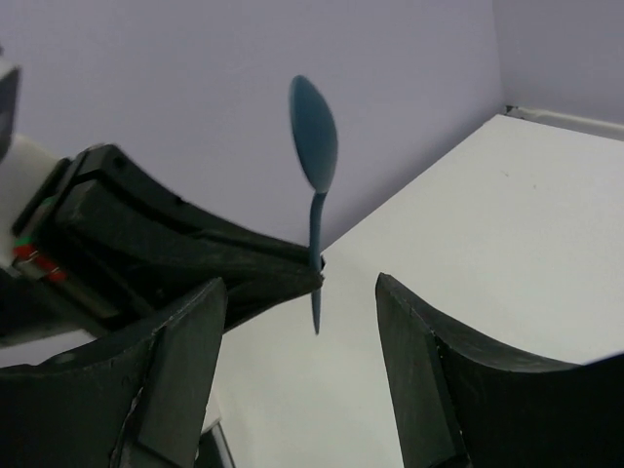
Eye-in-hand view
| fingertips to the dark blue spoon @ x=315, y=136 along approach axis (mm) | 39 |
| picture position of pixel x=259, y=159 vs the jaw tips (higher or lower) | higher |
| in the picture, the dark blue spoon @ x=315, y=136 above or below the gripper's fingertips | above |
